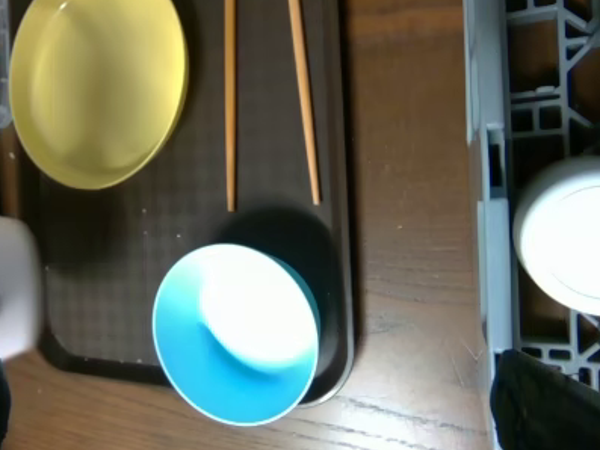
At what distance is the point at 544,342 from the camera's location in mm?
295

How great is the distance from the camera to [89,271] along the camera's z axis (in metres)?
0.41

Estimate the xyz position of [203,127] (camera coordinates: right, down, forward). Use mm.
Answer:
(-73, -73, 362)

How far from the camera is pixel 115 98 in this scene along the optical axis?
385 mm

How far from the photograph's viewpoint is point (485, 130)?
0.21 metres

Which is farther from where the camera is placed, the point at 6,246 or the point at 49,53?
the point at 49,53

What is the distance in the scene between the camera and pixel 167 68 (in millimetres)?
365

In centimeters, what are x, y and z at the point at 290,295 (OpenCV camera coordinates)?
(-0.7, 4.9, 34.5)

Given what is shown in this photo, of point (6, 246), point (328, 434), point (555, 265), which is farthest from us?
point (328, 434)

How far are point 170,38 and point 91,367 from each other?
0.940ft

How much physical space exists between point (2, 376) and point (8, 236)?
0.871 feet

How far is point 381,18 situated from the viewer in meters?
0.32

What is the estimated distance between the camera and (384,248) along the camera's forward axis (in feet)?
1.07

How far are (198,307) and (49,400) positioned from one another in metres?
0.20

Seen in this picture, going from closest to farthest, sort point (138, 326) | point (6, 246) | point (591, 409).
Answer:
point (591, 409) < point (6, 246) < point (138, 326)

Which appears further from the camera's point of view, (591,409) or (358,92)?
(358,92)

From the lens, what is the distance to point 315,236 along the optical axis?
0.34m

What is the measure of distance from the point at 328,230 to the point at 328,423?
0.444ft

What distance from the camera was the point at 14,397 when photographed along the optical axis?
451 mm

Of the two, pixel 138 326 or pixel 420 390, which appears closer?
pixel 420 390

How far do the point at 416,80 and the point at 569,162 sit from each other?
124mm

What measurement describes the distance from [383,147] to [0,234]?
260 millimetres

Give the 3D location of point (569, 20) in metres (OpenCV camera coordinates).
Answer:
(0.140, -0.108, 0.273)
